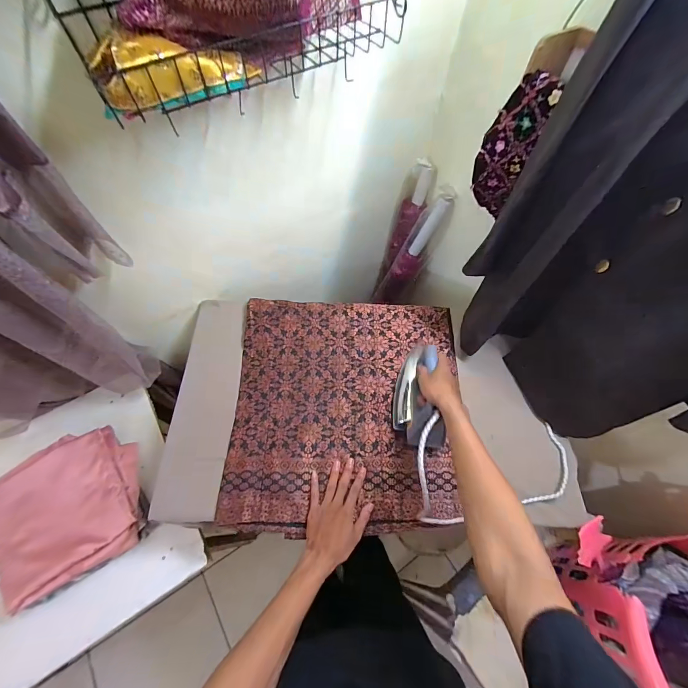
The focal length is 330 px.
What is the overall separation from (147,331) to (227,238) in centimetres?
26.5

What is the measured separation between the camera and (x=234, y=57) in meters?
0.390

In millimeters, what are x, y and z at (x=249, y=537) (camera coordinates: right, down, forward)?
(-344, 707, 1201)

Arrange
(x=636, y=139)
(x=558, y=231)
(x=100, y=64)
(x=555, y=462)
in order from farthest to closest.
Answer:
(x=555, y=462) → (x=558, y=231) → (x=636, y=139) → (x=100, y=64)

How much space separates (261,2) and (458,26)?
1.596 ft

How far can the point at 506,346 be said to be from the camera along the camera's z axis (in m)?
0.710

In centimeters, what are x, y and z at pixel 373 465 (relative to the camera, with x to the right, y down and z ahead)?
(5.6, 23.0, 62.1)

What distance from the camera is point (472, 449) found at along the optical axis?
1.407 feet

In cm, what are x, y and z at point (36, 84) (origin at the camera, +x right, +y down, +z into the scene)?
(-35.7, -30.1, 38.2)

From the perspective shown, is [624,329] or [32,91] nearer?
[32,91]

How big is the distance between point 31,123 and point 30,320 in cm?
32.5

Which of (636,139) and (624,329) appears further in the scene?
(624,329)

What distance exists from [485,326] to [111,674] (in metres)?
1.551

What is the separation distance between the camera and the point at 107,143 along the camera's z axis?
471 mm

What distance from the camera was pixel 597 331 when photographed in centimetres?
57.1

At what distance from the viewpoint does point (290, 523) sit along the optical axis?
568 mm

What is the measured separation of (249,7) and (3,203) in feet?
1.199

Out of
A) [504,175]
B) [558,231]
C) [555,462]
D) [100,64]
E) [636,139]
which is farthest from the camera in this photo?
[555,462]

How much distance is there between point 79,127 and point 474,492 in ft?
2.259

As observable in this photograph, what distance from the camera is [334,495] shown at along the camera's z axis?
0.583m

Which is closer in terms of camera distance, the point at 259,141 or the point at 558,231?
the point at 558,231

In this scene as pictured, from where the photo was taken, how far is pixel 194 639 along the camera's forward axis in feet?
3.714

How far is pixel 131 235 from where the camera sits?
58.4 cm
